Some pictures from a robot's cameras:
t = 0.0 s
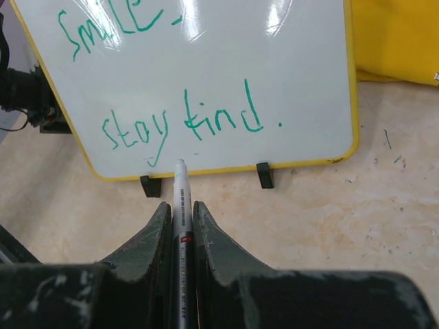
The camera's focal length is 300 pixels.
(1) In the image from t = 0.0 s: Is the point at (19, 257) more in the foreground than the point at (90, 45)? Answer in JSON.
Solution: {"estimate": false}
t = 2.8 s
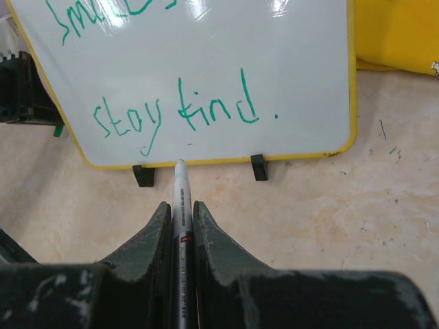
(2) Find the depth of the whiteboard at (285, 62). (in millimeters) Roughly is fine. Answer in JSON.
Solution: {"estimate_mm": 276}
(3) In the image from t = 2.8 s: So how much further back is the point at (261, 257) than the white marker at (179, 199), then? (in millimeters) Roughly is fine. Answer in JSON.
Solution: {"estimate_mm": 173}
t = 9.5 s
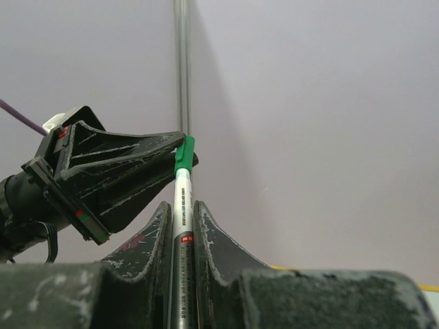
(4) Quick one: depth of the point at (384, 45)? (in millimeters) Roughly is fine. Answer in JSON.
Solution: {"estimate_mm": 627}
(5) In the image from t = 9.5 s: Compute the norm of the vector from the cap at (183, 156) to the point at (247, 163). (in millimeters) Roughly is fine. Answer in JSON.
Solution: {"estimate_mm": 651}
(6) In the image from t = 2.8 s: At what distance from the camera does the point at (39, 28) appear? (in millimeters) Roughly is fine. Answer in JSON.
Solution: {"estimate_mm": 321}
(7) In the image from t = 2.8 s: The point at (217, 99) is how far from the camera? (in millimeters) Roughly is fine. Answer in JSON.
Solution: {"estimate_mm": 311}
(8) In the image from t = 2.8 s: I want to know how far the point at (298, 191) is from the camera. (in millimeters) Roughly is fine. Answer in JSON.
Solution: {"estimate_mm": 336}
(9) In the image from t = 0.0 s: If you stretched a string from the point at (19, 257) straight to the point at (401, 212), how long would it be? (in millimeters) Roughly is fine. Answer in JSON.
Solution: {"estimate_mm": 564}
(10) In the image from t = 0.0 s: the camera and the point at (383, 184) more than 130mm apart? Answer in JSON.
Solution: {"estimate": true}
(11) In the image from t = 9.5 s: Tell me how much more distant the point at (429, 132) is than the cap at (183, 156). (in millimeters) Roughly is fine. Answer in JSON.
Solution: {"estimate_mm": 421}
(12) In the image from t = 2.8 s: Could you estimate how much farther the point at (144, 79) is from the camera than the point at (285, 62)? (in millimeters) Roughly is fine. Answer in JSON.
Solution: {"estimate_mm": 46}
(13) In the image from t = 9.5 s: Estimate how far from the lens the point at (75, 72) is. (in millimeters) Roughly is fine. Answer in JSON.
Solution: {"estimate_mm": 631}
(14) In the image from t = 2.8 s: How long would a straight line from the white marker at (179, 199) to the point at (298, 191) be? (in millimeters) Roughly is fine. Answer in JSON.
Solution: {"estimate_mm": 217}
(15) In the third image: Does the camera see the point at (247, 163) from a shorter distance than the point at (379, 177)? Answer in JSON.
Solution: {"estimate": false}
